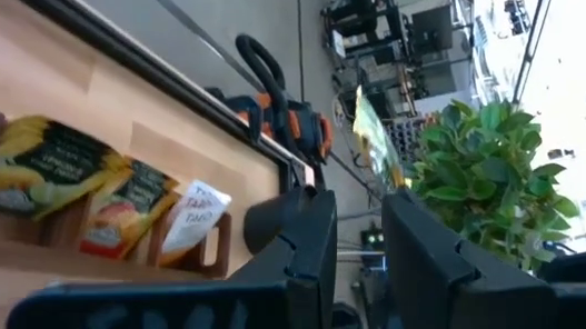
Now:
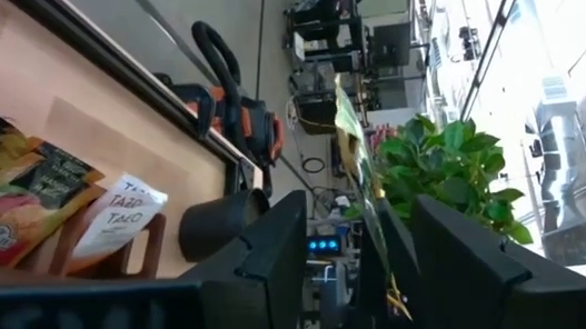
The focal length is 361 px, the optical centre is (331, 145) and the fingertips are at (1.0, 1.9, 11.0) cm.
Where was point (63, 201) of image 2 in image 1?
[151, 206]
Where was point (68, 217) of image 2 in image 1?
[155, 219]
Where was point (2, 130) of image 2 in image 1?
[105, 152]
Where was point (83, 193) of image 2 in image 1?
[165, 199]
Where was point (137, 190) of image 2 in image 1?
[206, 193]
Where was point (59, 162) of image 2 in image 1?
[145, 174]
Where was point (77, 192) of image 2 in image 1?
[160, 198]
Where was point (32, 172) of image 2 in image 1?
[127, 184]
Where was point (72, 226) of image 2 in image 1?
[159, 226]
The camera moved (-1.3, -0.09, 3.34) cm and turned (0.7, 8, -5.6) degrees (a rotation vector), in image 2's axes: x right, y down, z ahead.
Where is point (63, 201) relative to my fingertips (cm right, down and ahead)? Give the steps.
Match in image 1: (151, 206)
Lens distortion: small, but there's too little parallax to triangulate reliably
Depth by eye ≈ 25.9 cm
Right of the camera ≈ -19.4 cm
Down from the camera ≈ 4.1 cm
Offset = (right, down, depth) - fingertips = (-19.4, 4.1, 25.9) - (1.0, 1.9, 11.0) = (-20.4, 2.2, 14.9) cm
Between the fingers? no
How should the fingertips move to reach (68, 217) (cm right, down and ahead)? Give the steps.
Match in image 1: (155, 219)
Lens distortion: small, but there's too little parallax to triangulate reliably
Depth by eye ≈ 26.9 cm
Right of the camera ≈ -19.8 cm
Down from the camera ≈ 5.4 cm
Offset = (right, down, depth) - fingertips = (-19.8, 5.4, 26.9) - (1.0, 1.9, 11.0) = (-20.8, 3.5, 15.9) cm
Between the fingers? no
